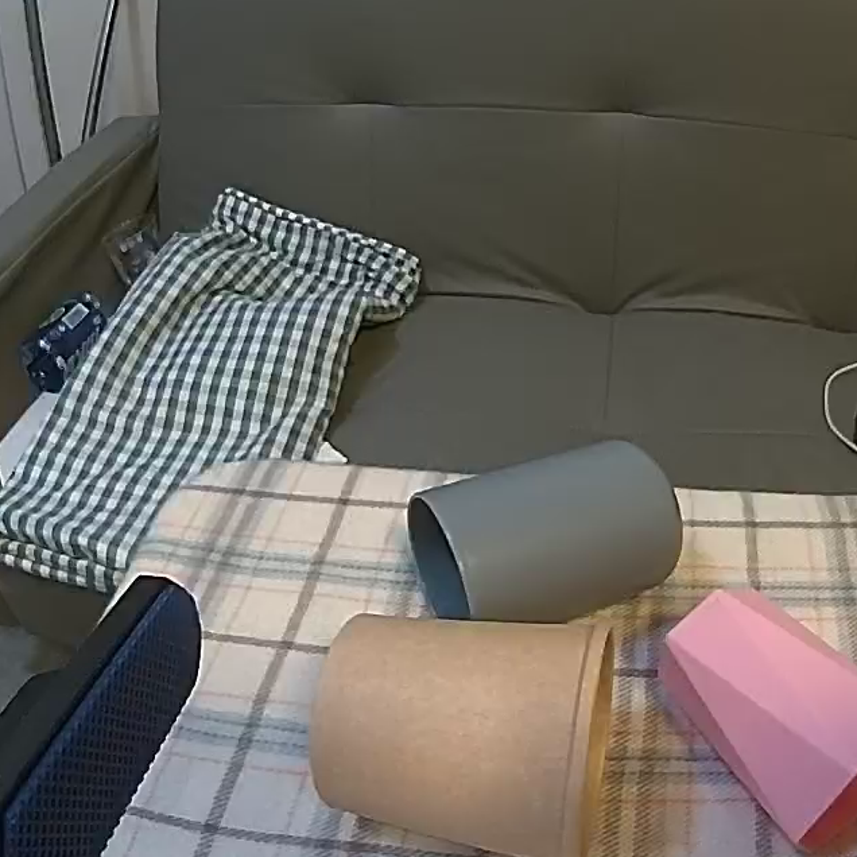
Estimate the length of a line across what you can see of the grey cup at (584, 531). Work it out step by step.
Real size ≈ 12.1 cm
Edges: (416, 575), (678, 507)
Size in the image = √((678 − 416)² + (575 − 507)²) = 271 px
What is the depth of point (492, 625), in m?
0.258
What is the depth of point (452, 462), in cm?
74.6
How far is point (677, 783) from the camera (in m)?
0.287
